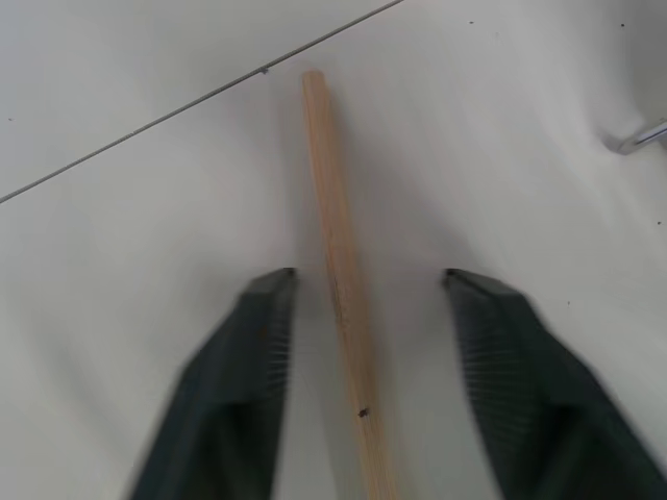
What depth does the camera see the point at (191, 240) at? [mm] No need to be exact.
~105 millimeters

What is the distance between the camera and the chopstick @ (339, 260)? [mm] No need to be exact.
~97 millimeters

Is distance camera to the point at (638, 260) smaller than 70 millimeters? Return a boolean.
false

What's the distance from my viewpoint to the point at (354, 79)? [mm] No need to be exact.
~106 millimeters

Quick check: how far is the point at (354, 79) from the point at (410, 125)? [mm] No need to be exact.
~19 millimeters

Are the camera and the point at (360, 289) less than 60 millimeters apart? Return a boolean.
false

How far does the camera sit from the point at (488, 161)? [mm] No need to be exact.
~102 millimeters

How far does the camera sit from the point at (39, 200)? [mm] No need to be exact.
~111 millimeters

